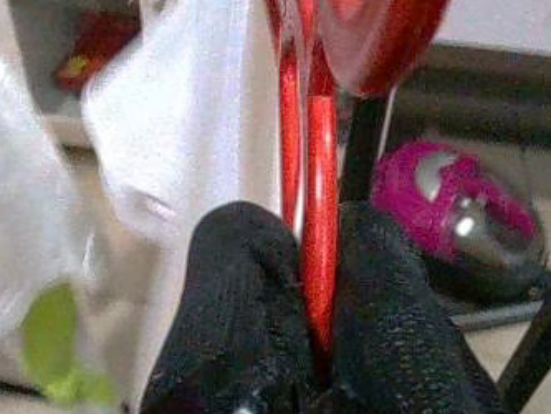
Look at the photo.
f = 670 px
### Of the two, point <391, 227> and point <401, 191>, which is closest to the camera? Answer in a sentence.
Point <391, 227> is closer.

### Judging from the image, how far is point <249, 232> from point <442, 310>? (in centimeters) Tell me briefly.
About 2.4 cm, straight-line.

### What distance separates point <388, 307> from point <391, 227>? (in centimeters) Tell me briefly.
1.9 cm or so.

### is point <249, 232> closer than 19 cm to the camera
Yes.

